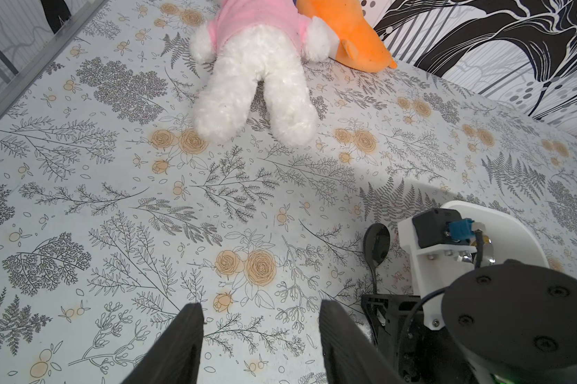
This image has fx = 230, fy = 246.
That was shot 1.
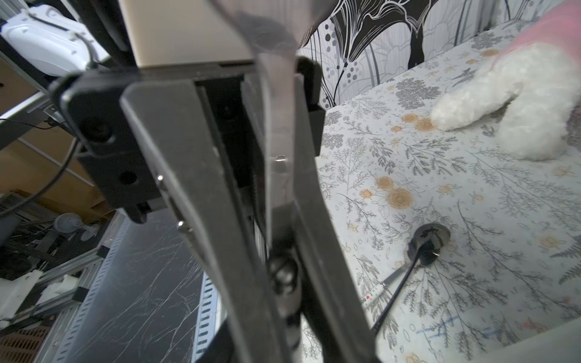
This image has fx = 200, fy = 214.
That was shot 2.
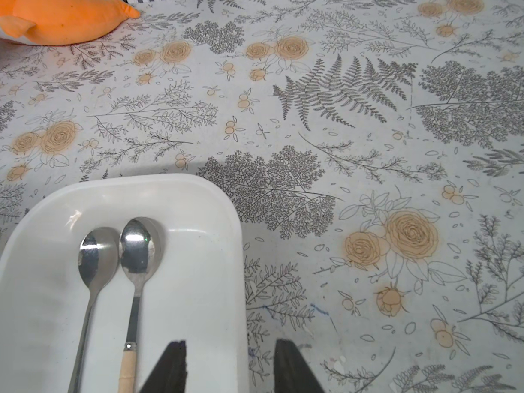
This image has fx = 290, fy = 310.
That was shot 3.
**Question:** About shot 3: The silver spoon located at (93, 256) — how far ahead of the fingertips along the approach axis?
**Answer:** approximately 5 in

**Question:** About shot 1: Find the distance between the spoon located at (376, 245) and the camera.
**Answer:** approximately 12 in

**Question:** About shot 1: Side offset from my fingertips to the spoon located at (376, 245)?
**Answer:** right 6 in

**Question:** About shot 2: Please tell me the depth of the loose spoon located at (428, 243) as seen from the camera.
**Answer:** approximately 11 in

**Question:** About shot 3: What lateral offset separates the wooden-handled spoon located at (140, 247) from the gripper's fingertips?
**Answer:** left 3 in

